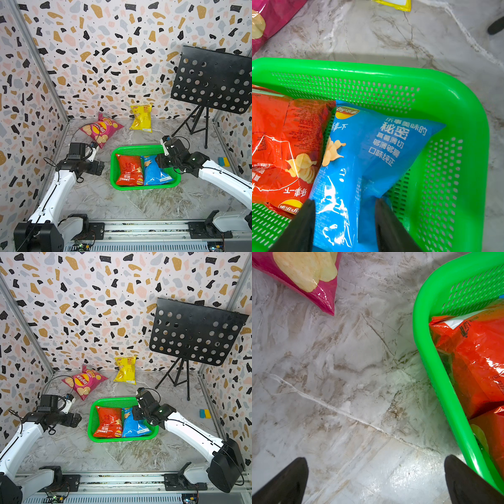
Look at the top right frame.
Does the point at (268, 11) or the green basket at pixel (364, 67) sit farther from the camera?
the point at (268, 11)

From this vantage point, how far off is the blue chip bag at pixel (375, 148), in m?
approx. 0.174m

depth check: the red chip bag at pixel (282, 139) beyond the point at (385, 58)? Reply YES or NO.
NO

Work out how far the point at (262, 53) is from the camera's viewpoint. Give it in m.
approx. 0.319m

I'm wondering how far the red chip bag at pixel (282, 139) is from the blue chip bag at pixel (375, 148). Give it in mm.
approx. 139mm

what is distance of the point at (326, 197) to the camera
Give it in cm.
approx. 16.4cm

